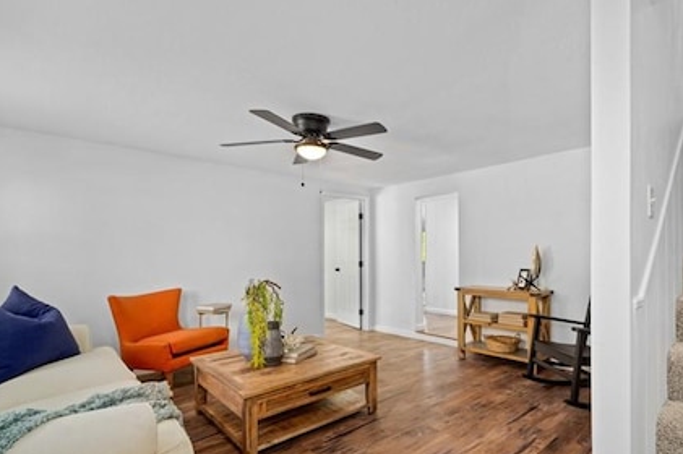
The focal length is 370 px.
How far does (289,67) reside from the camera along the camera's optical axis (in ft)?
7.62

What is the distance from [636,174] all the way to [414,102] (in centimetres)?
171

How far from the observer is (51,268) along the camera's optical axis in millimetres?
3797

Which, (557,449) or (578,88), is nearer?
(557,449)

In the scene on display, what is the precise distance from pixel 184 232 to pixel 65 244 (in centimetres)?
95

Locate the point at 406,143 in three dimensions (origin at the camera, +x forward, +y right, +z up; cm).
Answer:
(358, 67, 77)

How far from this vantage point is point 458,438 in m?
2.13

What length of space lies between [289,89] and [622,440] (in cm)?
255

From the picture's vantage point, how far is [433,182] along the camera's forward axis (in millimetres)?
4967

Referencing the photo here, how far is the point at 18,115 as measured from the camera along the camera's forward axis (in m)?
3.45

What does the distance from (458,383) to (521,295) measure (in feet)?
3.72

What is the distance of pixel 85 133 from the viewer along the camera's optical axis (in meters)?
3.82

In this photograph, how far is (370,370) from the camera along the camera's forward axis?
8.39ft

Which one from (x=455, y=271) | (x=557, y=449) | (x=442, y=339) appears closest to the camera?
(x=557, y=449)

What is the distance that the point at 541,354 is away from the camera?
2870 mm

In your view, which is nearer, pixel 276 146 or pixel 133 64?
pixel 133 64

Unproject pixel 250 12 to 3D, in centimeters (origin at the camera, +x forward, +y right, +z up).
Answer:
(187, -36, 93)

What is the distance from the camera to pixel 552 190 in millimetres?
3661

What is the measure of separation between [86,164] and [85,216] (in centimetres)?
48

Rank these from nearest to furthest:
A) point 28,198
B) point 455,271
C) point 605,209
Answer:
1. point 605,209
2. point 28,198
3. point 455,271

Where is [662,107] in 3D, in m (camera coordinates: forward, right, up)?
(1.54, 1.50, 0.55)

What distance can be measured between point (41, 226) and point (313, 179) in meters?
2.71

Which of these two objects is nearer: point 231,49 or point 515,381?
point 231,49
